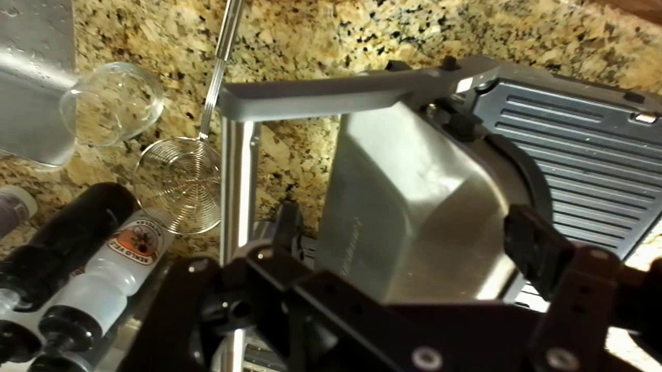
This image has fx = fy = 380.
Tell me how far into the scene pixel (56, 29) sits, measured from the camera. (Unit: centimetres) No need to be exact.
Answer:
71 centimetres from the camera.
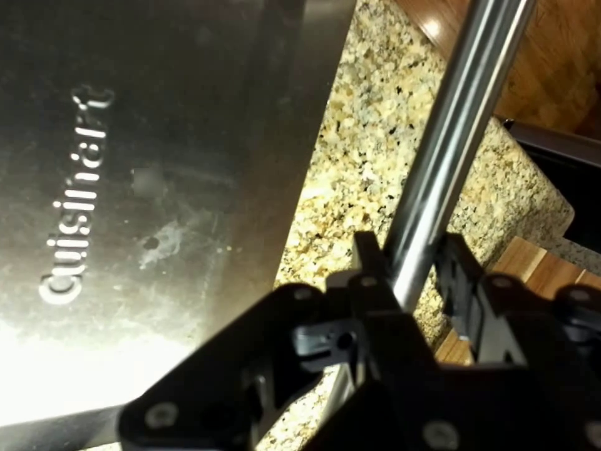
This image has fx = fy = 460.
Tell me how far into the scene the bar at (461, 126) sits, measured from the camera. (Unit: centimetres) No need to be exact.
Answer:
14 centimetres from the camera.
